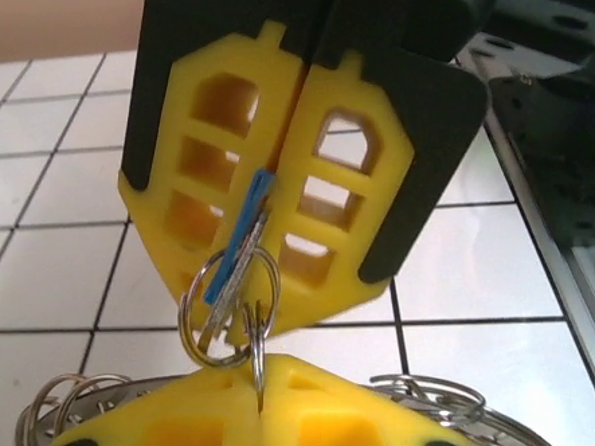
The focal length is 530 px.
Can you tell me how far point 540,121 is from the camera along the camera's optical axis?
0.408m

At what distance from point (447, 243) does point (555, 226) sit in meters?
0.072

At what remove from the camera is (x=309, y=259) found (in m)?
0.102

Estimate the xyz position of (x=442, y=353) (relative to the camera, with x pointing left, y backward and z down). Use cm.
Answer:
(-8.5, -32.6, 7.7)

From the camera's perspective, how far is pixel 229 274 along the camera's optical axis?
0.088m

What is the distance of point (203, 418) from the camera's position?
7.3 centimetres

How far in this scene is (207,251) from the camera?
0.099m

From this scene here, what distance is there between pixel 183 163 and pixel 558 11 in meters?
0.071

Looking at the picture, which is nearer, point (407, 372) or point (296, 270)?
point (296, 270)

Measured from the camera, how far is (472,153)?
1.460 ft

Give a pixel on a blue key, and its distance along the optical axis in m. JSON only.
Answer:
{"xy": [241, 233], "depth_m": 0.086}

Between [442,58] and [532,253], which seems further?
[532,253]

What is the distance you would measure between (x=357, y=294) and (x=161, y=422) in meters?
0.040

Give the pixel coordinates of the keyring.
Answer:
[259, 349]

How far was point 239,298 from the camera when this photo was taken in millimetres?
96

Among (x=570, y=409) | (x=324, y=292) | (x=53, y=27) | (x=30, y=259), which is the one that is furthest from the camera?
(x=53, y=27)

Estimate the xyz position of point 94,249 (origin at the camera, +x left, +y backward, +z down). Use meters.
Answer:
(0.158, -0.403, 0.020)

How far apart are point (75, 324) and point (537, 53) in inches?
13.17

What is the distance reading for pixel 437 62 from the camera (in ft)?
0.243
